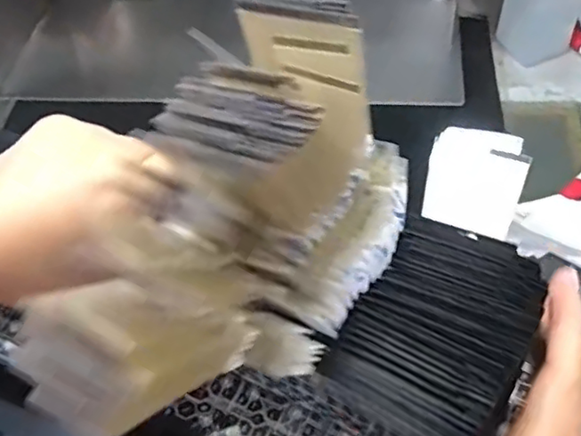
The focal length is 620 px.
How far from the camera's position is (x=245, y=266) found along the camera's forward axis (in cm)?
22.6

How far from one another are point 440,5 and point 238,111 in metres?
0.573

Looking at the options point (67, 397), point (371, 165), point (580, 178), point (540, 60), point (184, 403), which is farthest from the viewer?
point (540, 60)

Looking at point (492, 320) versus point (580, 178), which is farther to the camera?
point (580, 178)

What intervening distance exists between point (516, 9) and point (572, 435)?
45.4 centimetres

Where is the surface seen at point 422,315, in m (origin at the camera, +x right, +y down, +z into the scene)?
(0.056, 0.041, 0.259)

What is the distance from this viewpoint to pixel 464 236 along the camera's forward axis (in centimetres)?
27.3

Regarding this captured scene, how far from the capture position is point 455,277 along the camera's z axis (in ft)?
0.858

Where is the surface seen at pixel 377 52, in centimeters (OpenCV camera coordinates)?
(10.4, -19.8, 73.6)

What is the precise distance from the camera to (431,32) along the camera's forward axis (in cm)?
70.2

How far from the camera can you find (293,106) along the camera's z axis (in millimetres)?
182

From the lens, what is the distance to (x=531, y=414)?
0.246m

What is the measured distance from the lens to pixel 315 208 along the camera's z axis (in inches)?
8.81

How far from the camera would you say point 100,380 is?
0.163 meters

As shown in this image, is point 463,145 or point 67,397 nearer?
point 67,397

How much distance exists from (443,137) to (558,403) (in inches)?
8.61

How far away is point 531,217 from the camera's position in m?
0.467

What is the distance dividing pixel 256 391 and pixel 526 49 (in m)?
0.430

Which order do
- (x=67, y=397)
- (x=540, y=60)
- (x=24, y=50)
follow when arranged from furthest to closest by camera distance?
(x=24, y=50)
(x=540, y=60)
(x=67, y=397)

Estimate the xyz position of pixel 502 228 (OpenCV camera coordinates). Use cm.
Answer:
(13.3, 0.6, 38.7)

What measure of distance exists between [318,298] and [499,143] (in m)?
0.221

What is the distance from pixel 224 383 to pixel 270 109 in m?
0.244

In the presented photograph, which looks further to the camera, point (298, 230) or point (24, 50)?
point (24, 50)
